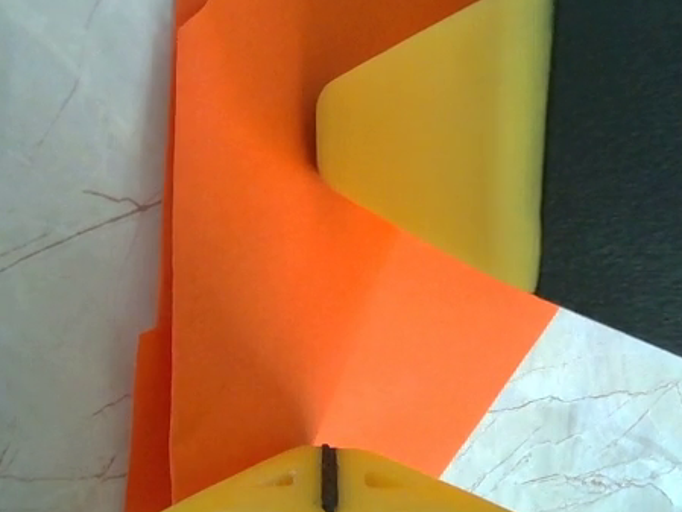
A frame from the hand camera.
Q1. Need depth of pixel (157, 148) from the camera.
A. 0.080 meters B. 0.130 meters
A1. A.

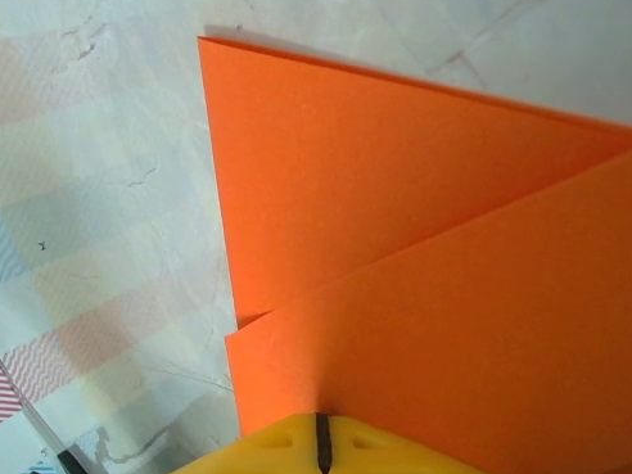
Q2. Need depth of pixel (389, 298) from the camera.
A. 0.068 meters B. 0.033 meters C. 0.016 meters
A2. A.

